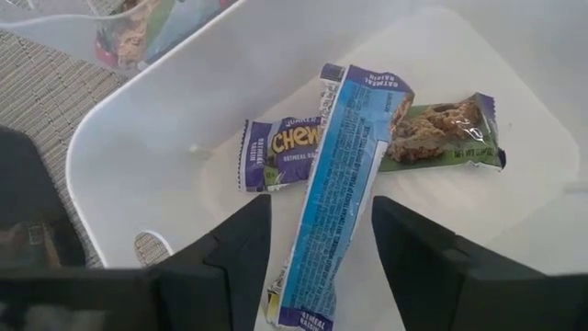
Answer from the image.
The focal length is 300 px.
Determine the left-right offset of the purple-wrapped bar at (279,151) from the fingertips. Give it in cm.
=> left by 1.8 centimetres
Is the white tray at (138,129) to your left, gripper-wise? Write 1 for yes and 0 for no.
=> 1
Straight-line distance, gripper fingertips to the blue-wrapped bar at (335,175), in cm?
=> 2.4 centimetres
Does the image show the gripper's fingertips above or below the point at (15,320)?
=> above
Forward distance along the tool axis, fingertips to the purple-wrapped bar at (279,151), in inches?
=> 2.0 inches
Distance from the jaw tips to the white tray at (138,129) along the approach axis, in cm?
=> 2.1 centimetres
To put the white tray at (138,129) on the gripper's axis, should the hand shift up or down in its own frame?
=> up
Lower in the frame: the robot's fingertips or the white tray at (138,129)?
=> the robot's fingertips
